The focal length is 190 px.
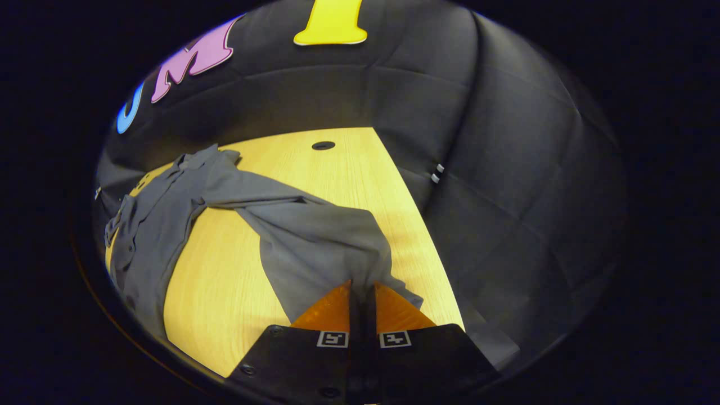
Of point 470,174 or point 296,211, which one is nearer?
point 296,211

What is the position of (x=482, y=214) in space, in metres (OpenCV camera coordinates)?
(0.344, 0.022, 0.425)

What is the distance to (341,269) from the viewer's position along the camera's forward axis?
0.158 metres

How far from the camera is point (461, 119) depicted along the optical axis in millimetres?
397

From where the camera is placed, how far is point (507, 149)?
1.013 feet

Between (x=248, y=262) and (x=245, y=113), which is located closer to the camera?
(x=248, y=262)

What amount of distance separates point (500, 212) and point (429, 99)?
0.393 m

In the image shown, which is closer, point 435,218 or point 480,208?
point 480,208

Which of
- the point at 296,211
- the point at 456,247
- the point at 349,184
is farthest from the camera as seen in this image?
the point at 456,247

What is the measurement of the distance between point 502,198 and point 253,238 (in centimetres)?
53.4

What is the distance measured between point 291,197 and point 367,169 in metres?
0.146

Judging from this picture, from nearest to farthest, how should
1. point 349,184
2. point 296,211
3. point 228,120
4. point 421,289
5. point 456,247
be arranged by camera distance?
1. point 421,289
2. point 296,211
3. point 349,184
4. point 228,120
5. point 456,247

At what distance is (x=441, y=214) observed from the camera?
54.4cm

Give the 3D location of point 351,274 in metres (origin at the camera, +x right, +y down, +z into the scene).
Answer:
(-0.008, 0.069, 0.153)

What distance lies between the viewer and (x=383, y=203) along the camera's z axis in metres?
0.251

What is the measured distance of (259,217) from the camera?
8.27 inches

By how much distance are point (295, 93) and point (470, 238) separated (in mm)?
682

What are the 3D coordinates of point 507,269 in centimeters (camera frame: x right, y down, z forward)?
(43.4, 20.7, 37.1)

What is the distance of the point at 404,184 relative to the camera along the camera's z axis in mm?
287

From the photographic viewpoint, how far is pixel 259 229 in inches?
7.86

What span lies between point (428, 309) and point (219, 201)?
0.336m

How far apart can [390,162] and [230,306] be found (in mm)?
362

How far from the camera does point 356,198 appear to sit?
0.841 ft
